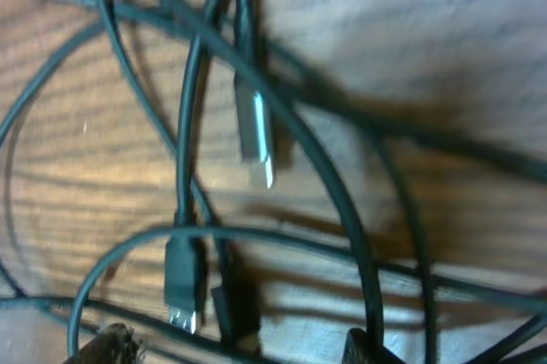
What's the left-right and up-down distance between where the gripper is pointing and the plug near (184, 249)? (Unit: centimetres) Left: 2 cm and up: 0 cm.
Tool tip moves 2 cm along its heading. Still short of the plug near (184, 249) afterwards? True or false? True.
